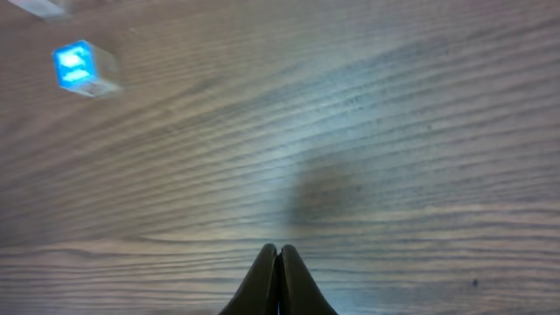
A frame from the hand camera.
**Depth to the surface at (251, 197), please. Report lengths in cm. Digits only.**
22.0

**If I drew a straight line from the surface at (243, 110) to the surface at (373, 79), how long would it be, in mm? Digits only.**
100

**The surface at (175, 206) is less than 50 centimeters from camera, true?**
yep

